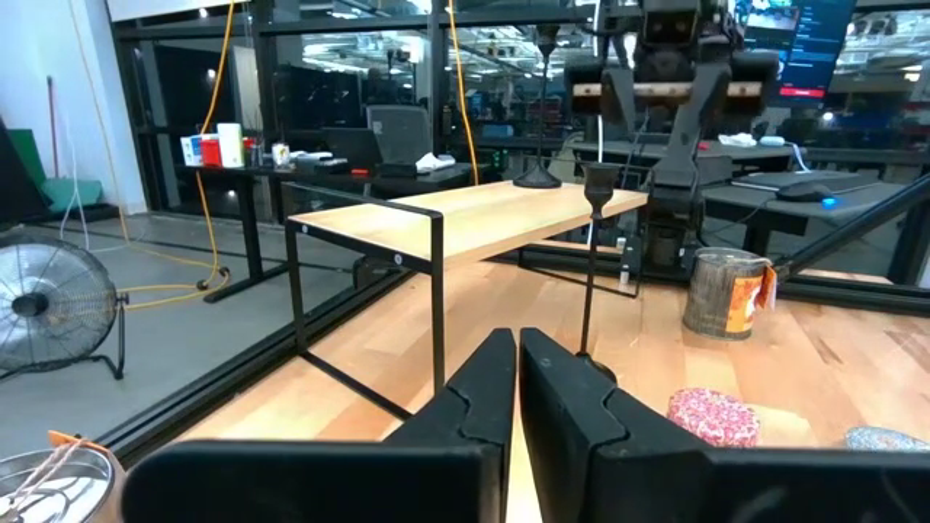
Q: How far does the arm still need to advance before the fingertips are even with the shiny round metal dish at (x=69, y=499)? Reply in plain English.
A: In the pointing direction, the distance still to close between the jaws and the shiny round metal dish at (x=69, y=499) is 12.5 cm.
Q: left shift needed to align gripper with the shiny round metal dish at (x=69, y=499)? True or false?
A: true
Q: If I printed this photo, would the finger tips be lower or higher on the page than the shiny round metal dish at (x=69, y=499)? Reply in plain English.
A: In the photo, the finger tips appear higher than the shiny round metal dish at (x=69, y=499).
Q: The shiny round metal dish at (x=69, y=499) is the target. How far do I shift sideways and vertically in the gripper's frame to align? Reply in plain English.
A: Aligning the claw with the shiny round metal dish at (x=69, y=499) in gripper coordinates takes 25.9 cm to the left and 17.9 cm down.
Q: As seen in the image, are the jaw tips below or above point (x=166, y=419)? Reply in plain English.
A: The jaw tips appear above point (x=166, y=419) in the image.
